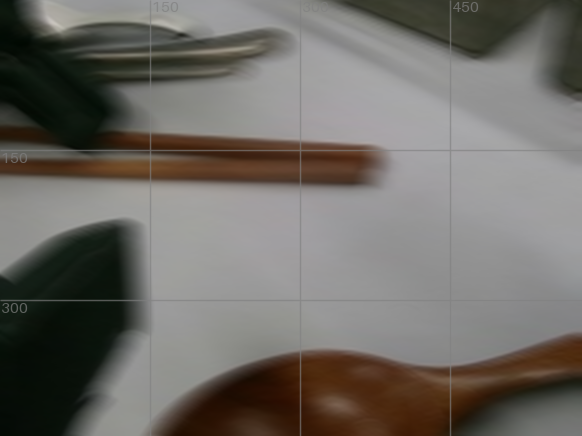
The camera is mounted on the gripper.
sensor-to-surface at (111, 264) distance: 0.072 metres.
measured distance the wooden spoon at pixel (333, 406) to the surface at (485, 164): 0.101 metres.
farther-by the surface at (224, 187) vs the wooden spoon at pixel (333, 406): 0.069 metres.
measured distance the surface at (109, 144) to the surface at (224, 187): 0.060 metres.
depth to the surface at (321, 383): 0.121 metres.
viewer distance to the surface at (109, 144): 0.208 metres.
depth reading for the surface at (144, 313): 0.156 metres.
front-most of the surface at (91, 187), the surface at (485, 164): The surface at (485, 164).
